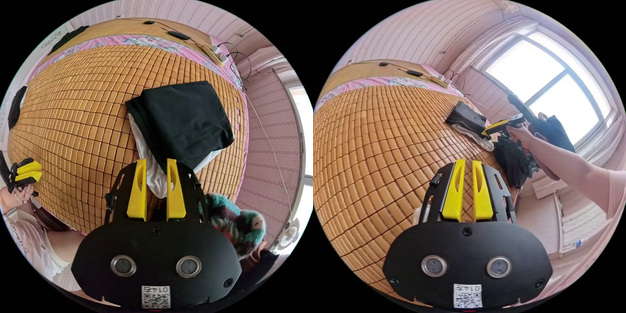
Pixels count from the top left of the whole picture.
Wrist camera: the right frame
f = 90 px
1. What is the distance between the camera and the spot at pixel column 476, row 138?
about 47.5 cm
2. Guess how far the spot at pixel column 495, row 152 is from the lens.
about 51.5 cm
3. What distance is there between the spot at pixel column 486, row 146 and the spot at pixel column 495, row 152?
about 7.4 cm
4. What's the length of the vector from the spot at pixel column 476, row 138 to the spot at pixel column 490, row 148?
about 9.5 cm
5. Is the separation between the spot at pixel column 486, row 146 and the camera under 80 cm? (Y/N)
Y
6. From the camera's point of view, is the spot at pixel column 490, row 148 more than 67 cm away? (Y/N)
N
